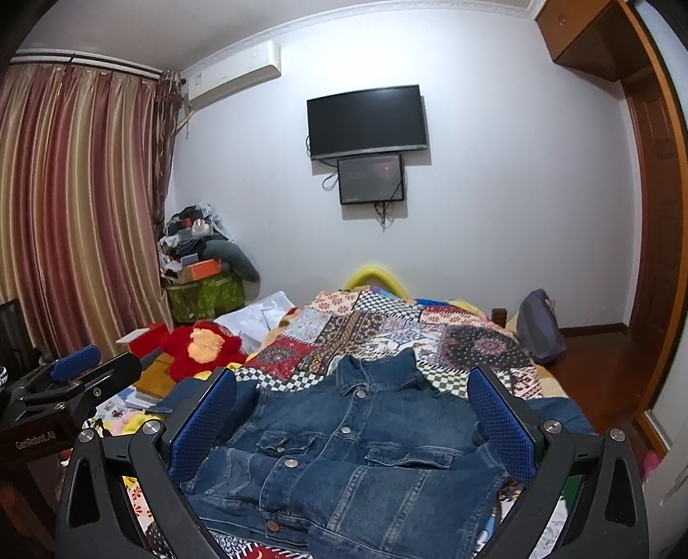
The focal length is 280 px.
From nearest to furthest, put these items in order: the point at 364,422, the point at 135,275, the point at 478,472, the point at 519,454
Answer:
1. the point at 519,454
2. the point at 478,472
3. the point at 364,422
4. the point at 135,275

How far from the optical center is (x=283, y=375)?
2.224 ft

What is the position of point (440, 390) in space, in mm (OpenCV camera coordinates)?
(206, 237, 525)

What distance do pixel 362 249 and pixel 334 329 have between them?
0.99 m

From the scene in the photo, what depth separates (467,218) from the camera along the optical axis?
5.137 feet

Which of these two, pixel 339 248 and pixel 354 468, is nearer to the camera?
pixel 354 468

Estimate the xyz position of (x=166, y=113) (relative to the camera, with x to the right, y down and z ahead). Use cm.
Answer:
(-154.5, -144.8, 168.1)

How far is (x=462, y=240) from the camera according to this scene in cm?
161.2

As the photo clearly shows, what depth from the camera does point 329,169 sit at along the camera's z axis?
1710mm

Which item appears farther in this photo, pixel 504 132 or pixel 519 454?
pixel 504 132

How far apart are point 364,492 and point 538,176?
1.89 m

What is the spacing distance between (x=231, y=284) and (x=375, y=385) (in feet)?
5.44

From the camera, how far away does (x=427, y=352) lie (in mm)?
649

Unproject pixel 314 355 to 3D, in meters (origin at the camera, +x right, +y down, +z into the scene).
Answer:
(-0.079, 0.206, 0.723)

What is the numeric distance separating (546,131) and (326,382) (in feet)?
6.37

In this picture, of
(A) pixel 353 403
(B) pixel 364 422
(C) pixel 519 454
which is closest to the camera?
(C) pixel 519 454

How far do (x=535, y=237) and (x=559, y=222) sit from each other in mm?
221

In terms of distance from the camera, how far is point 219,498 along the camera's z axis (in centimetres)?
26.0

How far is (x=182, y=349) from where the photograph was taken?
76.1 cm

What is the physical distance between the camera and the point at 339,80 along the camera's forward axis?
1.51 metres

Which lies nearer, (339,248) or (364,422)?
(364,422)

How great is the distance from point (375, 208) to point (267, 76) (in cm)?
133.7

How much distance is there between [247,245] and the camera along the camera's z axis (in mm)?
2014
